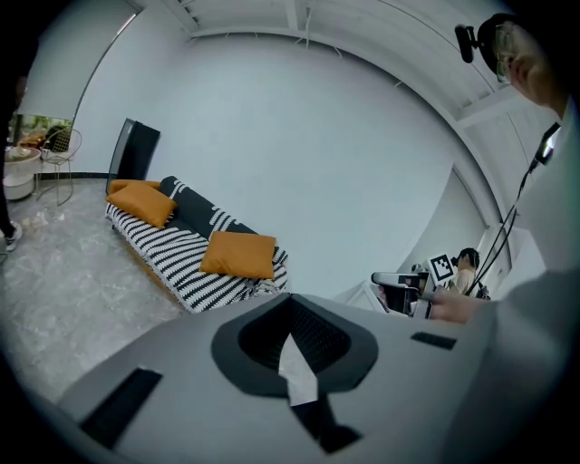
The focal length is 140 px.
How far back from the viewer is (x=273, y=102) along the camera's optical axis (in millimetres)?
990

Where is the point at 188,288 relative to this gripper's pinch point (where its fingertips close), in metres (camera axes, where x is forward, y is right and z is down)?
(0.535, -0.610, 0.295)

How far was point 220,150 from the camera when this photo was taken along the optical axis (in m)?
1.105

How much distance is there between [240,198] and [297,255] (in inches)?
28.48

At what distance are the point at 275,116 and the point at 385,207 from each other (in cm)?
126.4

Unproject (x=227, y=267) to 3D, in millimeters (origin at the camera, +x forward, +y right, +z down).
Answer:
(836, -429, 259)

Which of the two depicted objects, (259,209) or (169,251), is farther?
(259,209)

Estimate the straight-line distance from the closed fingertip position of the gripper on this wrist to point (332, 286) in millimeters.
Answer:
1297

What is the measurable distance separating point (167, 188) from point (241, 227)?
959 millimetres

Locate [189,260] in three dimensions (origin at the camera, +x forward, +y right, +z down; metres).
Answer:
(0.802, -0.702, 0.220)

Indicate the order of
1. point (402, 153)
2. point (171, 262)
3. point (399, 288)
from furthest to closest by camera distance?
point (402, 153)
point (171, 262)
point (399, 288)

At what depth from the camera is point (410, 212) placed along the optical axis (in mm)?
1037

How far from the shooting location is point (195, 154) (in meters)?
1.127

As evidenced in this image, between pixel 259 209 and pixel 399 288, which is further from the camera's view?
pixel 259 209

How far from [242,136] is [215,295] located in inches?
51.03

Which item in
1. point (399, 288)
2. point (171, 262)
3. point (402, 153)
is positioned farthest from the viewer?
point (402, 153)

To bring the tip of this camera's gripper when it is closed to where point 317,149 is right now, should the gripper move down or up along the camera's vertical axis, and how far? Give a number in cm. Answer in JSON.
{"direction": "up", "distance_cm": 70.8}

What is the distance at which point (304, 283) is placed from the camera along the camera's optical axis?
1254mm

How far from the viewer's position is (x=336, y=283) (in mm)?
1229

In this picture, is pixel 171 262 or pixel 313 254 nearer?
pixel 171 262

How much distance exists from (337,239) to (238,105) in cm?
158.9

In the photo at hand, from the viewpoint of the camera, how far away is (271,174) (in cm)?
111.0

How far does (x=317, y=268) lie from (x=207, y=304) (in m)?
0.917

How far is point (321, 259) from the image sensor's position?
119.8 centimetres

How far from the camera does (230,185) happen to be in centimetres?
115.3

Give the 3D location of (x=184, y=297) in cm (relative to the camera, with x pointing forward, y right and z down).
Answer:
(59.8, -59.8, 38.5)

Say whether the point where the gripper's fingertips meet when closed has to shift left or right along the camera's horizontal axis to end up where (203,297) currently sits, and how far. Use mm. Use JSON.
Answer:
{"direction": "left", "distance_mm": 520}
